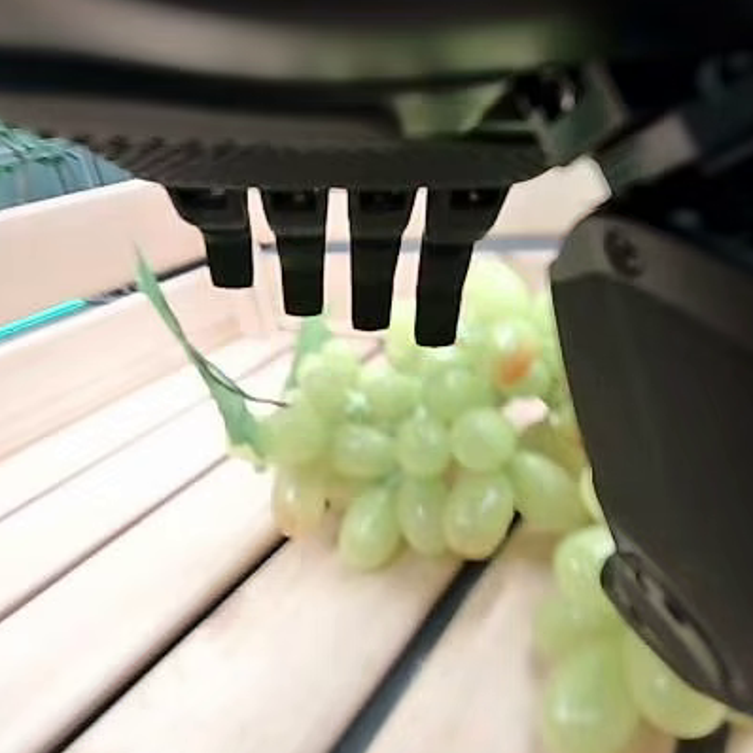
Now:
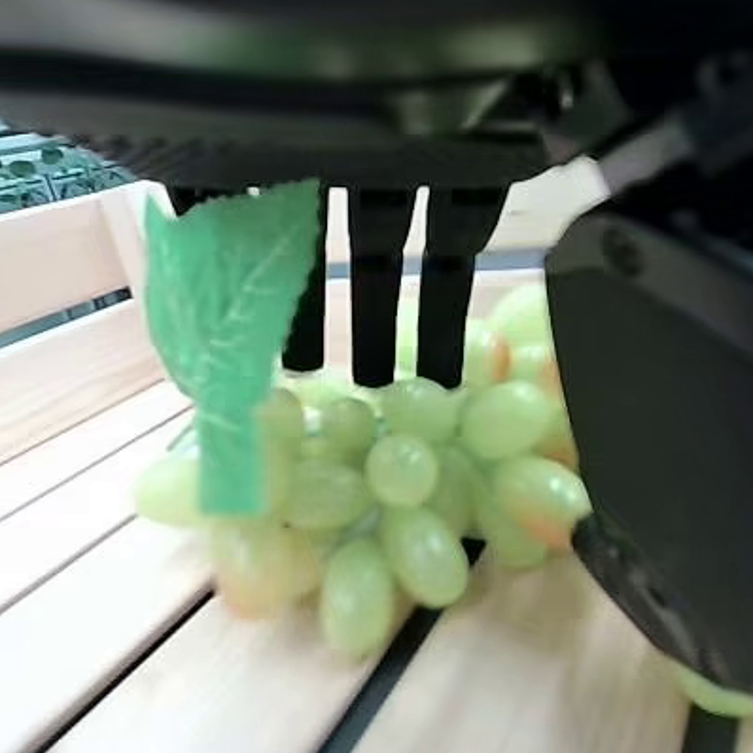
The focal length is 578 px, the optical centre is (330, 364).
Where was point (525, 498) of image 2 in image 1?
hidden
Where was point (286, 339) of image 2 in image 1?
moved
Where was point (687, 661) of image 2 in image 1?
on the gripper
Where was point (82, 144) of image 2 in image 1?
on the gripper
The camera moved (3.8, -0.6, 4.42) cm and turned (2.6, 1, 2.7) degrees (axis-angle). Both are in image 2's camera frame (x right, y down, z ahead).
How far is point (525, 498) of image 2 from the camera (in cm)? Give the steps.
In image 1: hidden, so can't triangulate
Depth ≈ 15.4 cm
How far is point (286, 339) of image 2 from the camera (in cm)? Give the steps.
In image 1: it moved, so can't triangulate
Depth ≈ 12.6 cm
